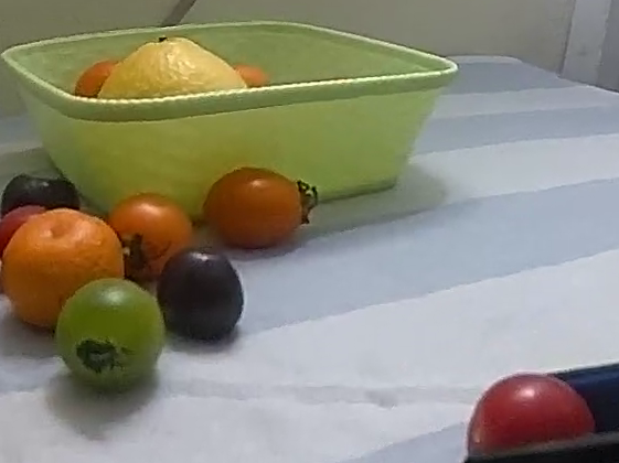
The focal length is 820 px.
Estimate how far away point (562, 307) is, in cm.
28.1
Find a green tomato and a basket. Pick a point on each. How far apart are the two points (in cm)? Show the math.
Green tomato: at (110, 325), depth ≈ 20.7 cm
Basket: at (337, 121), depth ≈ 31.3 cm
Gap across the image ≈ 10.0 cm
Depth gap = 31.3 - 20.7 = 10.6 cm
Total distance = √(gap across the image² + depth gap²) = √(10.0² + 10.6²) = 14.6 cm
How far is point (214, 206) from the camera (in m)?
0.295
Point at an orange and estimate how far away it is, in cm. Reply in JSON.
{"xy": [55, 251], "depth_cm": 23.0}
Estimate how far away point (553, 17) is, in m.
0.705
